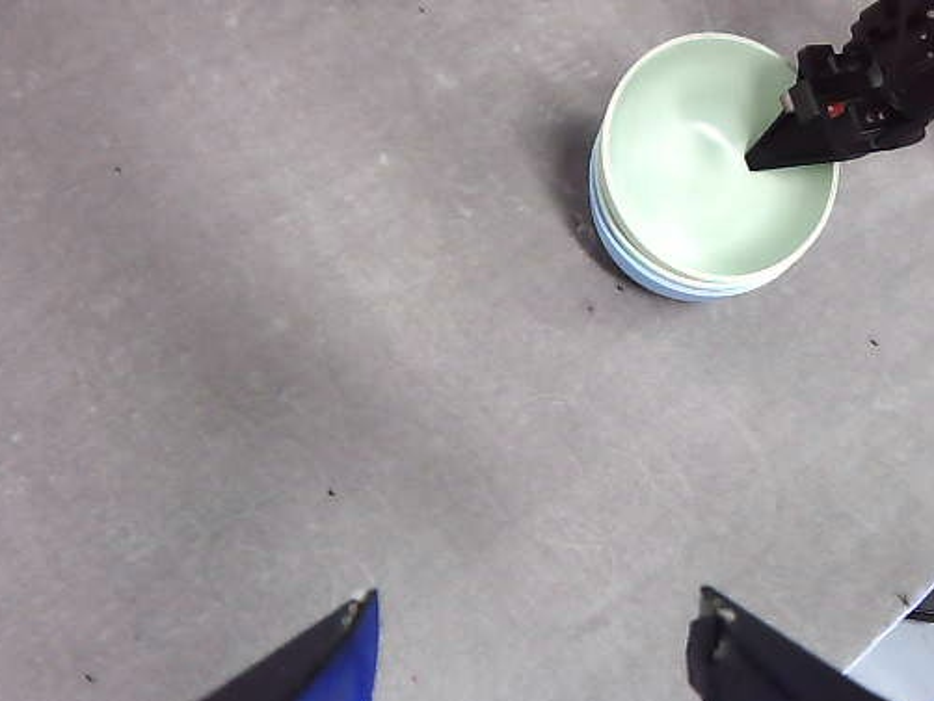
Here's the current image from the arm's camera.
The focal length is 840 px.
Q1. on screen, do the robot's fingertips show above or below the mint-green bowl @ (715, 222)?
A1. below

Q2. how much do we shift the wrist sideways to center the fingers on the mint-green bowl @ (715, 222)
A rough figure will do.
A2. 11 cm to the right

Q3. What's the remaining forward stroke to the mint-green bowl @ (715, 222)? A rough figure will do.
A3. 42 cm

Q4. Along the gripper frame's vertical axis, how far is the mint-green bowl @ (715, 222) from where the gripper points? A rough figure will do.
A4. 2 cm up

